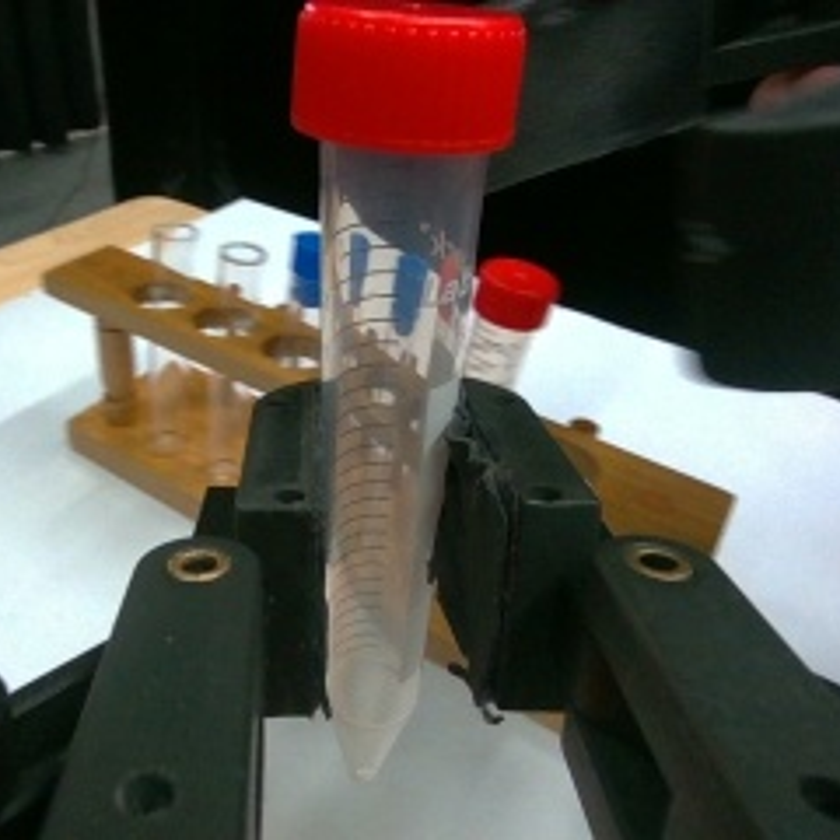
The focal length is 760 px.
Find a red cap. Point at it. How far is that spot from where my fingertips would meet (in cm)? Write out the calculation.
Where the fingertips would meet: pixel (376, 471), depth: about 11.4 cm
Red cap: pixel (407, 78), depth: about 5.7 cm
Forward = object depth - fingertip depth = 5.7 - 11.4 = -5.7 cm
Right of the fingertips: about -0.2 cm
Down from the fingertips: about -3.3 cm
Straight-line distance = sqrt(forward^2 + right^2 + down^2) = sqrt((-5.7)^2 + (-0.2)^2 + (-3.3)^2) = 6.6 cm
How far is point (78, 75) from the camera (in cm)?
235.8
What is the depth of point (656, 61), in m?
0.114
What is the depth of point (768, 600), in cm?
29.0
